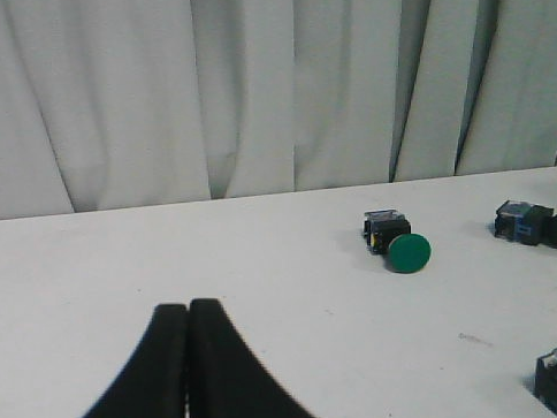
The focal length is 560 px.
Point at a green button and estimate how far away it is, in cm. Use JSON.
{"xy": [397, 242], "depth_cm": 51.4}
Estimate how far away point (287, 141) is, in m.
0.66
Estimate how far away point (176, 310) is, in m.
0.12
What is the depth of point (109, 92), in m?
0.61
